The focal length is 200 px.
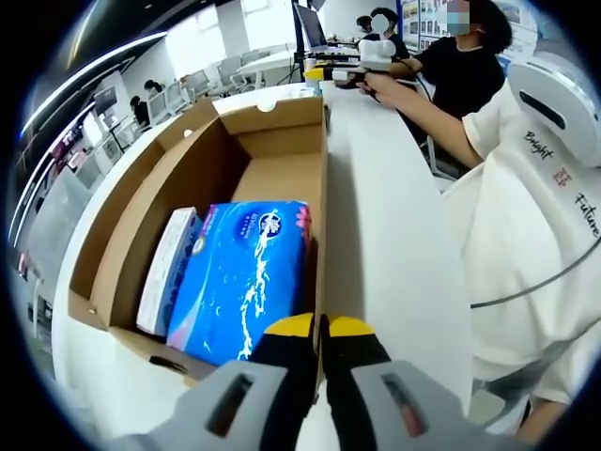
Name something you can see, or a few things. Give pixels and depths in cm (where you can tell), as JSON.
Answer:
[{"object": "slim white-and-blue carton", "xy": [169, 268], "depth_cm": 12.4}, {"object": "blue soft tissue pack", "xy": [247, 272], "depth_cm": 12.4}, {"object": "white shirt", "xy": [526, 216]}, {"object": "open cardboard shoe box", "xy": [202, 160], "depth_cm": 20.4}]

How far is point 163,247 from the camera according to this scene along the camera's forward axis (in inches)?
5.29

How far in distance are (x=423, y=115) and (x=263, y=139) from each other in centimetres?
32.2

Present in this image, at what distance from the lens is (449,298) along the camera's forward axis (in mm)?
153

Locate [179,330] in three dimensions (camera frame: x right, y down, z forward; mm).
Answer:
(-96, 71, 103)

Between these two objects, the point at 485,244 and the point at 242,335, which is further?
the point at 485,244

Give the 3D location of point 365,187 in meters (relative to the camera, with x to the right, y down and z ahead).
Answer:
(0.064, -0.054, 0.242)

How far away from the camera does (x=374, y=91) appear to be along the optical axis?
355 millimetres

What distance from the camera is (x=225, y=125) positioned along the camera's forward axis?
0.236 meters

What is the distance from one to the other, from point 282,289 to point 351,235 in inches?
4.25

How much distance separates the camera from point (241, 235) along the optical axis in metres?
0.140

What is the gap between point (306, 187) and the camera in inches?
9.62

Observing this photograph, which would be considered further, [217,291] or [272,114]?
[272,114]

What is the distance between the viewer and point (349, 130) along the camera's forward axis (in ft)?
1.085

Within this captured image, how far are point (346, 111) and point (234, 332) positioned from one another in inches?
17.84

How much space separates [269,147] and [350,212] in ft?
0.529

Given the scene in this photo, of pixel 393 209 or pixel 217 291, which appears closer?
pixel 217 291

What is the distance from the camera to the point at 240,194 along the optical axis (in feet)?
0.825
